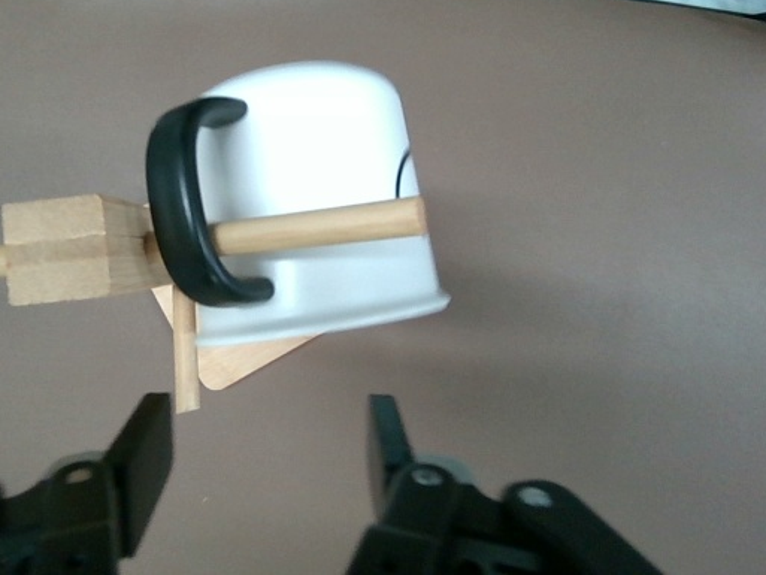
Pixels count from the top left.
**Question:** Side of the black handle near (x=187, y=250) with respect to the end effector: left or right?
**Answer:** Left.

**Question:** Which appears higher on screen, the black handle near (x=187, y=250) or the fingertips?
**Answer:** The black handle near (x=187, y=250).

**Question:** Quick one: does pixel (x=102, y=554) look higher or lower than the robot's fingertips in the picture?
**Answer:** Lower.

